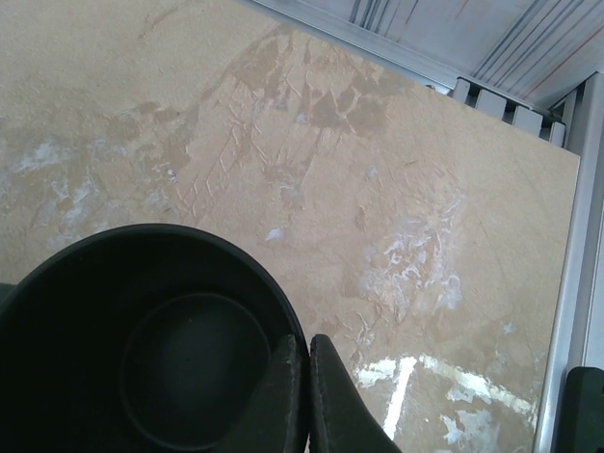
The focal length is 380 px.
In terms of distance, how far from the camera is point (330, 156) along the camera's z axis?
0.224 meters

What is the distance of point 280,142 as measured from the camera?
22.2 centimetres

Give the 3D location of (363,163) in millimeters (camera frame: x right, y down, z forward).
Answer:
(37, -38, 226)

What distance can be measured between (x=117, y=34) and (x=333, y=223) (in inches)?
7.04

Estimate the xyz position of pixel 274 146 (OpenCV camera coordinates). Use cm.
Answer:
(-1.6, -4.7, 22.1)

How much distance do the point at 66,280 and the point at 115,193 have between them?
108 mm

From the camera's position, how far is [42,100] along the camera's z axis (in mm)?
209

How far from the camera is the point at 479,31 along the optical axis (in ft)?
0.935

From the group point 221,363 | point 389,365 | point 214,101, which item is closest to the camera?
point 221,363

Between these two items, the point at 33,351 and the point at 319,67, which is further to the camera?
the point at 319,67

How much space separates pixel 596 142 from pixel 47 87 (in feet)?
1.161

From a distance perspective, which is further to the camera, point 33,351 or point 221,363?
point 221,363

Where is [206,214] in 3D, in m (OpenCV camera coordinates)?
(-0.051, -0.006, 0.202)

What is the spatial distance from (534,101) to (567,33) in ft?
0.201

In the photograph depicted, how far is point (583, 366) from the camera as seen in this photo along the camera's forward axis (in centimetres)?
20.5

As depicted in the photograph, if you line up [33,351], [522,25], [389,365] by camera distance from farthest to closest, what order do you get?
1. [522,25]
2. [389,365]
3. [33,351]

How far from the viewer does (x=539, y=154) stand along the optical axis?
0.248 meters

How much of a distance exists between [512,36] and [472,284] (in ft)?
0.649

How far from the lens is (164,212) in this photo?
0.199 metres

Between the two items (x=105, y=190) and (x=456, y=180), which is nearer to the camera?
(x=105, y=190)

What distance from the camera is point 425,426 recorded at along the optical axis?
0.185 metres

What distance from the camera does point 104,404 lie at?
0.119 meters

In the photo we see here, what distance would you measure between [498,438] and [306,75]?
0.230 m
